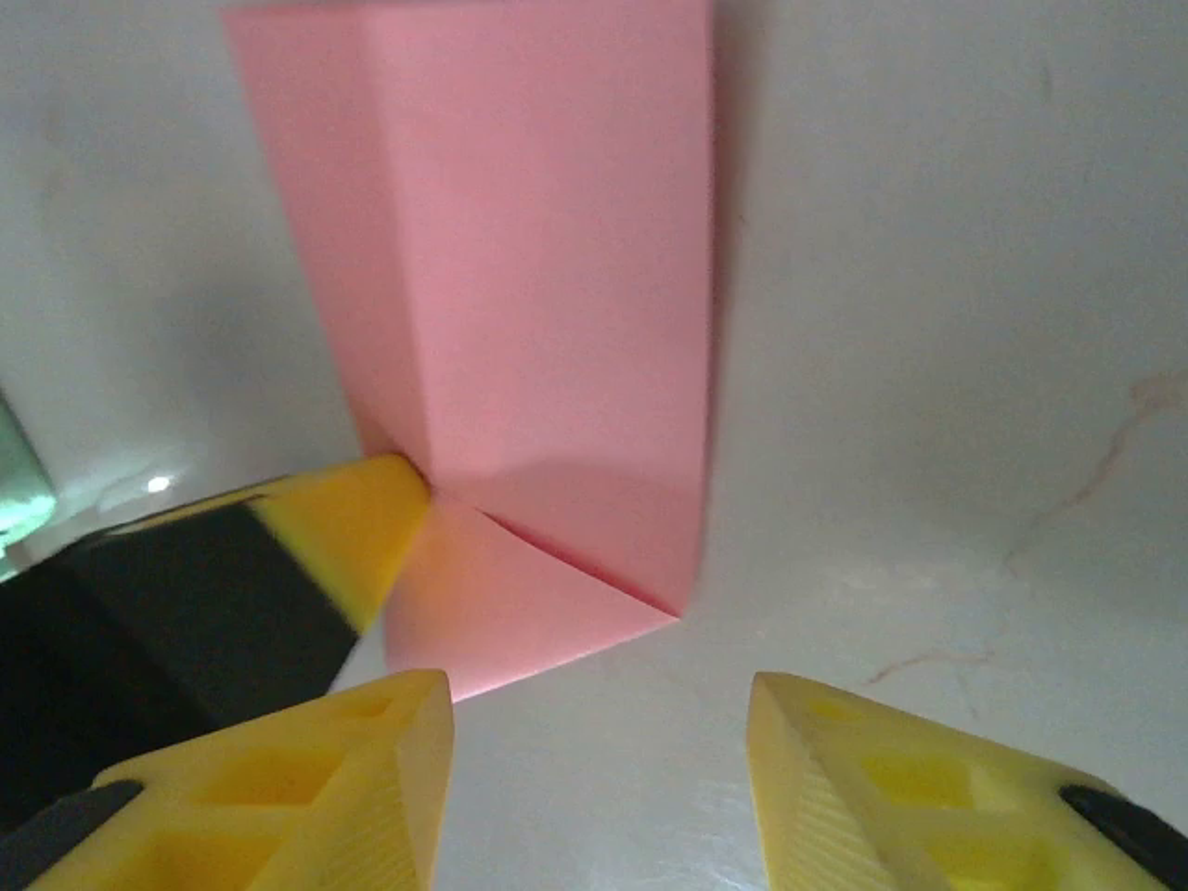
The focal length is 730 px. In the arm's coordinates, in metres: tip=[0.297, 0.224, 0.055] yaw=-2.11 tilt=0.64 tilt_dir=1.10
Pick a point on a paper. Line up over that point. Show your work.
Paper: pixel (492, 166)
Where the gripper would land: (750, 547)
Gap right in the picture ≈ -0.053 m
Gap up in the picture ≈ 0.057 m
Picture right, in the arm's axes = (cos(yaw), sin(yaw)) = (cos(-2.11), sin(-2.11)) = (-0.513, -0.858)
Picture up, in the arm's axes = (-sin(yaw), cos(yaw)) = (0.858, -0.513)
Move = gap right · picture right + gap up · picture up = -0.053 · (-0.513, -0.858) + 0.057 · (0.858, -0.513) = (0.076, 0.016) m
Target = tip + move = (0.297, 0.224) + (0.076, 0.016) = (0.373, 0.240) m
Length of the move = √(0.076² + 0.016²) = 0.078 m
Lined up before the move (within 0.02 m)? 0.078 ≥ 0.02, so no
